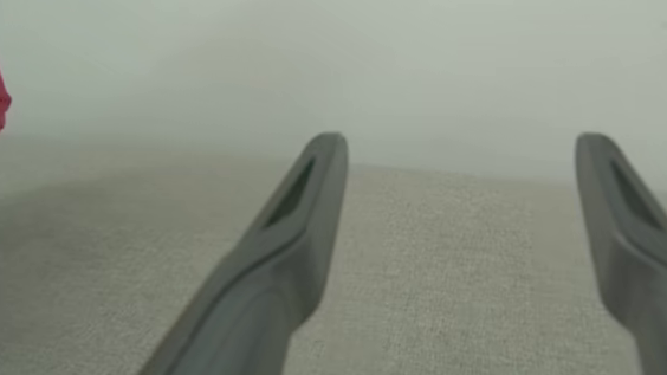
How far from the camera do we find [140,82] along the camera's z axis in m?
0.725

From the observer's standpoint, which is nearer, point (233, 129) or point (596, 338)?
point (596, 338)

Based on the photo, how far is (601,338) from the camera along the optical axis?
0.993 feet

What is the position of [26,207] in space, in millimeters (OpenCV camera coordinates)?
(-224, 12, 483)

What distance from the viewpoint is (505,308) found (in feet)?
1.084

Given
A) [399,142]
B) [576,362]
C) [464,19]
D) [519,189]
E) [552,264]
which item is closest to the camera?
[576,362]

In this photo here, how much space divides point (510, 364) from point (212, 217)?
0.239 metres

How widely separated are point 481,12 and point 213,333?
527 millimetres

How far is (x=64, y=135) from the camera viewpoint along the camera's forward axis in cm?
81.0

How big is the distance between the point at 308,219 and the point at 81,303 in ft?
1.071

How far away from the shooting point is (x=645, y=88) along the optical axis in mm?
522

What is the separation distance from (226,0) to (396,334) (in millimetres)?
440

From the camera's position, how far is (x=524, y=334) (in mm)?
312

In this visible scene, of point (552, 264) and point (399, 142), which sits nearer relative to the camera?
point (552, 264)

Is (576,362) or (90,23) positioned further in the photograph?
(90,23)

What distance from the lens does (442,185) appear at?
18.33 inches

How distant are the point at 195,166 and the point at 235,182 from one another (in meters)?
0.054

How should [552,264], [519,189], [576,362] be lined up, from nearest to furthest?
1. [576,362]
2. [552,264]
3. [519,189]

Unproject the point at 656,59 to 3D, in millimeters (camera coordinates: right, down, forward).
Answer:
(311, -122, 504)

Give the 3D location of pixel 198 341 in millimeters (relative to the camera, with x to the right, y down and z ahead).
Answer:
(-15, 18, 75)

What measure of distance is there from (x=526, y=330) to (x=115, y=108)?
604 mm

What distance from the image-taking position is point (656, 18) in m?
0.485

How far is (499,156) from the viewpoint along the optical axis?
0.616 meters
